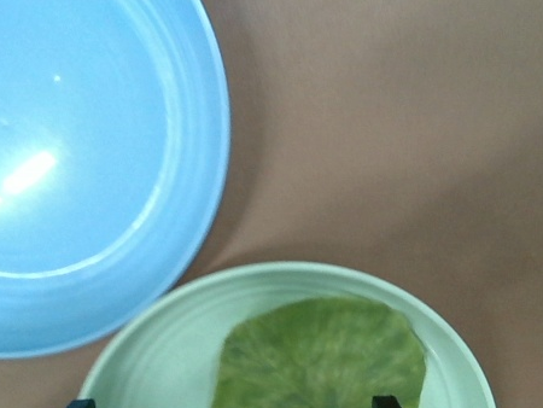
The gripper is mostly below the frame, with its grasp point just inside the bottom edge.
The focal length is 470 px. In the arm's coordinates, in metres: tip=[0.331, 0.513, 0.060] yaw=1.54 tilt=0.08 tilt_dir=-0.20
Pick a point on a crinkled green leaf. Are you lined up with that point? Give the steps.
Crinkled green leaf: pixel (303, 367)
Going straight down, the gripper lands at: (243, 347)
Error right in the image ≈ 0.026 m
Error up in the image ≈ -0.010 m
Image right, in the arm's axes = (cos(yaw), sin(yaw)) = (cos(1.54), sin(1.54)) = (0.031, 1.000)
Image up, in the arm's axes = (-sin(yaw), cos(yaw)) = (-1.000, 0.031)
Move = error right × image right + error up × image up = 0.026 × (0.031, 1.000) + (-0.010) × (-1.000, 0.031) = (0.011, 0.026) m
Target = tip + move = (0.331, 0.513) + (0.011, 0.026) = (0.342, 0.539) m
Length of the move = √(0.011² + 0.026²) = 0.028 m
Lined up (within 0.02 m)? 0.028 ≥ 0.02, so no
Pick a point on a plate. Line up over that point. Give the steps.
Plate: pixel (53, 99)
Going straight down, the gripper lands at: (243, 347)
Error right in the image ≈ -0.078 m
Error up in the image ≈ 0.109 m
Image right, in the arm's axes = (cos(yaw), sin(yaw)) = (cos(1.54), sin(1.54)) = (0.031, 1.000)
Image up, in the arm's axes = (-sin(yaw), cos(yaw)) = (-1.000, 0.031)
Move = error right × image right + error up × image up = -0.078 × (0.031, 1.000) + 0.109 × (-1.000, 0.031) = (-0.111, -0.075) m
Target = tip + move = (0.331, 0.513) + (-0.111, -0.075) = (0.220, 0.438) m
Length of the move = √((-0.111)² + (-0.075)²) = 0.134 m
Lined up already (within 0.02 m)? 0.134 ≥ 0.02, so no
